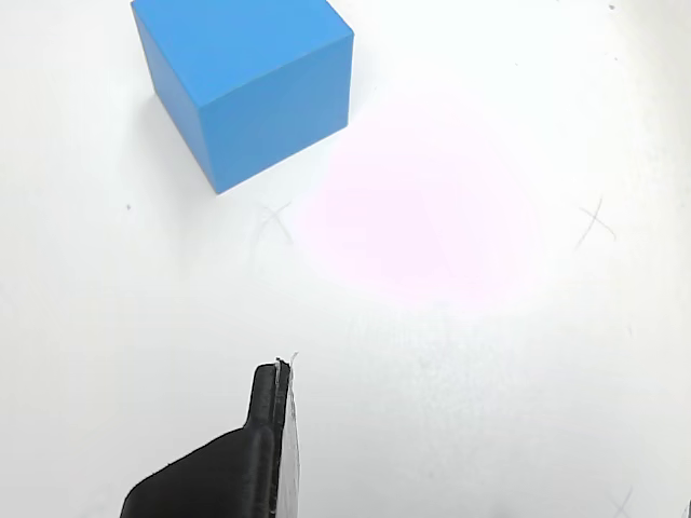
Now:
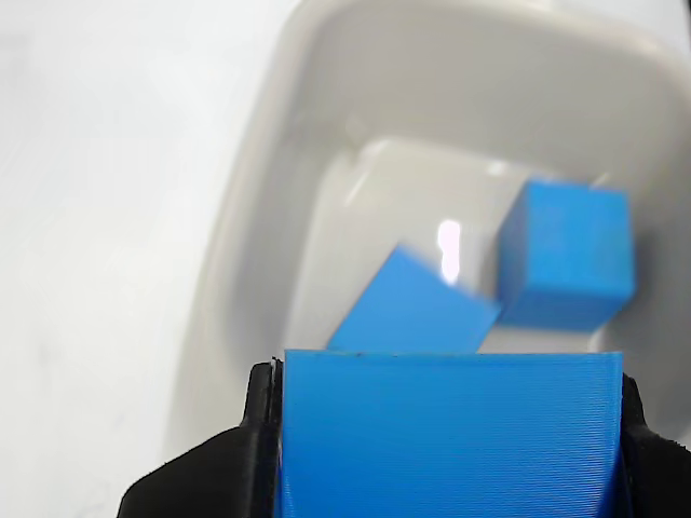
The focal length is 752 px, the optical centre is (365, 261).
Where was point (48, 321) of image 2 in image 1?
out of view
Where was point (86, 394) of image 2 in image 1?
out of view
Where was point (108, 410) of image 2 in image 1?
out of view
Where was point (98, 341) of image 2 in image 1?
out of view
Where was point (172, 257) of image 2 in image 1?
out of view
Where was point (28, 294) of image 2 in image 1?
out of view
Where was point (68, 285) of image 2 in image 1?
out of view
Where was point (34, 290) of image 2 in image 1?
out of view
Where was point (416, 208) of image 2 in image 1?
out of view
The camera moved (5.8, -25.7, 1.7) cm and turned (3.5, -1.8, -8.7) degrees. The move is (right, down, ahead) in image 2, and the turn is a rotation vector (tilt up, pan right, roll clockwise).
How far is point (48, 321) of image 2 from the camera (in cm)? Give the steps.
In image 1: out of view, so can't triangulate
Depth by eye ≈ 31.1 cm
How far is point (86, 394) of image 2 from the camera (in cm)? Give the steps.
In image 1: out of view, so can't triangulate
Depth by eye ≈ 30.0 cm
